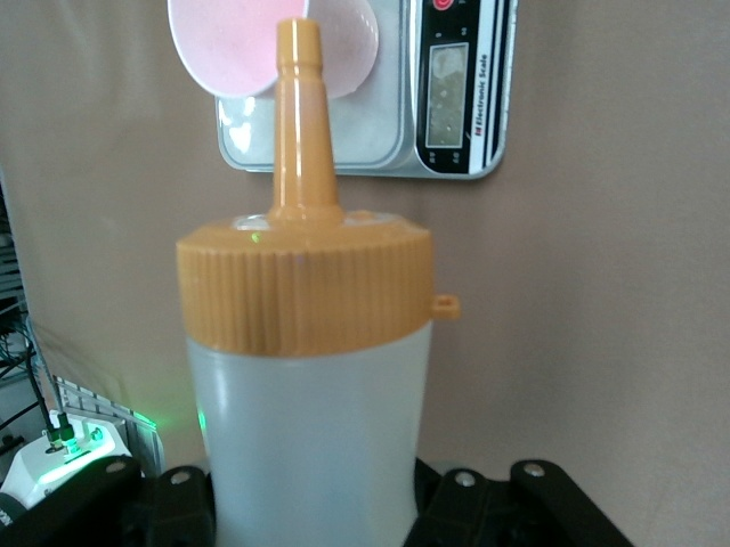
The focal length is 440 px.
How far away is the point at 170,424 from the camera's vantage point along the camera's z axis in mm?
495

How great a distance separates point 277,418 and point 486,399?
0.245m

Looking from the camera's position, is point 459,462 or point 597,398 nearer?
point 597,398

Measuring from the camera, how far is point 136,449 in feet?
1.799

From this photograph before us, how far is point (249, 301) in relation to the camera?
2.81 inches

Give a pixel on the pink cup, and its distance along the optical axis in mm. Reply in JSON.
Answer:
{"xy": [229, 51], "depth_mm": 196}

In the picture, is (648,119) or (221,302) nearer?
(221,302)

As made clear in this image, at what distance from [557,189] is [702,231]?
0.072 meters

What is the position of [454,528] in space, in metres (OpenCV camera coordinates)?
(0.020, 0.059, 0.102)

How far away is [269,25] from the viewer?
0.619 ft

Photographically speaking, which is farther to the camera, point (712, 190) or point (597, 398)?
point (597, 398)

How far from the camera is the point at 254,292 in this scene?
0.071 metres

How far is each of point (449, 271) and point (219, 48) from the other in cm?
18.1

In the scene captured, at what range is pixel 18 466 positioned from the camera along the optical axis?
1.704 feet

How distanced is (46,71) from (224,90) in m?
0.408

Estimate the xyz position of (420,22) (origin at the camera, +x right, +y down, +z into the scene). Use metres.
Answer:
(0.029, -0.139, 0.241)

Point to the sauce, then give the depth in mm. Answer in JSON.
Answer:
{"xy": [306, 399], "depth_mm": 76}

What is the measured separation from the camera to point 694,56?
20.5 cm

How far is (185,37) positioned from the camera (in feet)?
0.647
